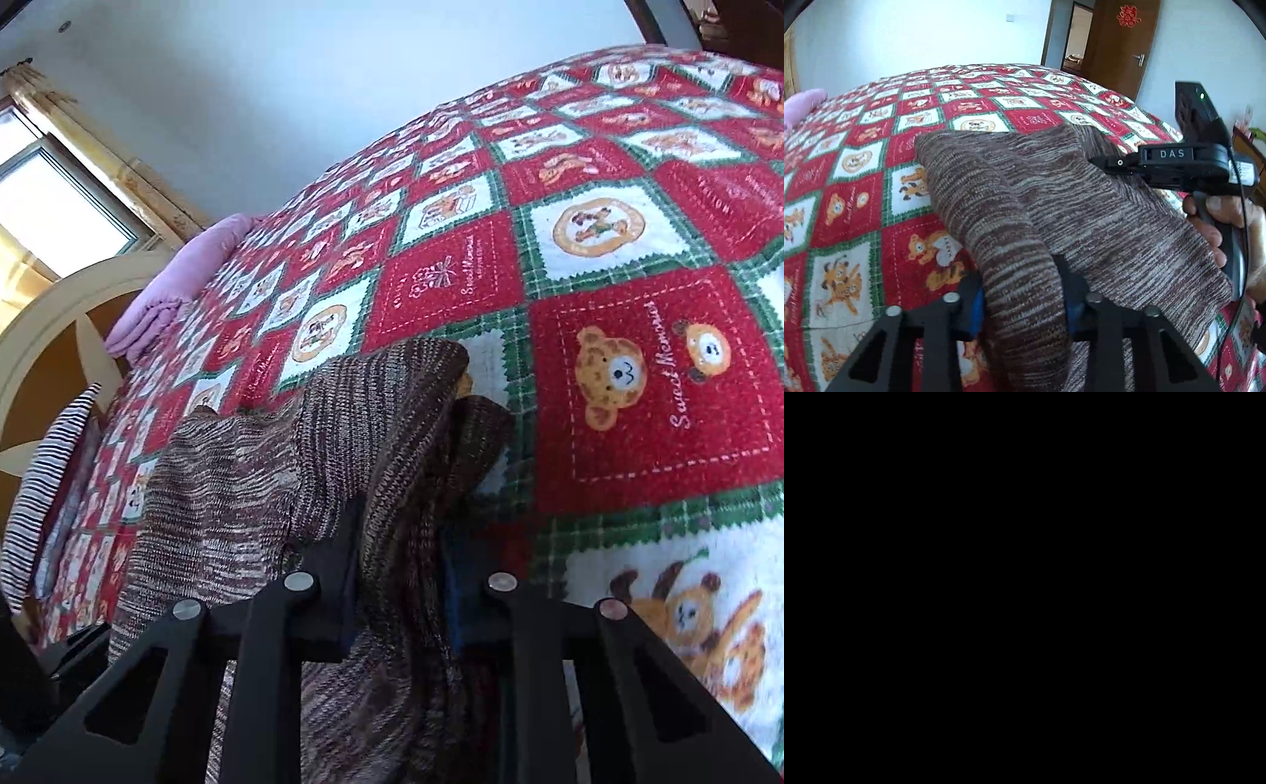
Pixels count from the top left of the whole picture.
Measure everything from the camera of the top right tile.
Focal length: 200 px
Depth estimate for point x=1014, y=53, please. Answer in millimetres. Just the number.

1671

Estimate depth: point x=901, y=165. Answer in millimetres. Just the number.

203

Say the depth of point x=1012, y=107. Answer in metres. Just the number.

0.337

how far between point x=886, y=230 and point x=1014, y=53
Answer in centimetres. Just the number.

215.7

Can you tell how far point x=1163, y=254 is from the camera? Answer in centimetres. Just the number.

12.2

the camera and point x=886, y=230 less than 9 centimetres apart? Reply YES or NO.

NO

